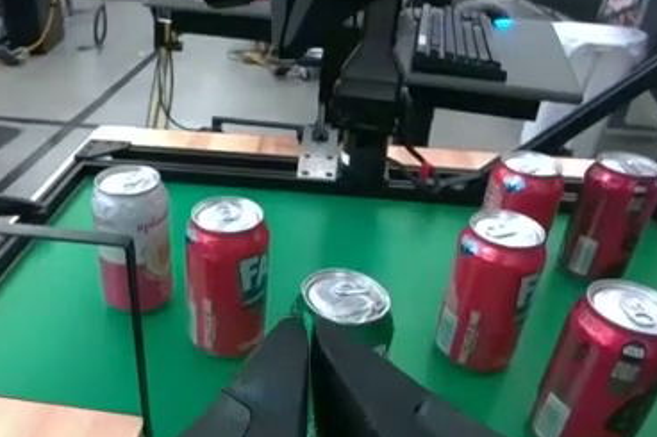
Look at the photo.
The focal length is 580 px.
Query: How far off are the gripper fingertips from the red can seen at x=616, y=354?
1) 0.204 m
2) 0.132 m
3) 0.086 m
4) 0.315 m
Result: 4)
